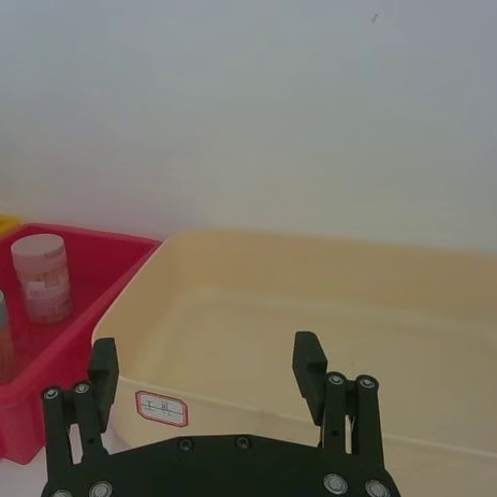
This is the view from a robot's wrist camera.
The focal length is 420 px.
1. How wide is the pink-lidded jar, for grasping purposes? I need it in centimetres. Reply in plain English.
It measures about 4.5 cm.
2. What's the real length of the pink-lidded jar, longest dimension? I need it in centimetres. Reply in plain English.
Around 8.8 cm, longest side.
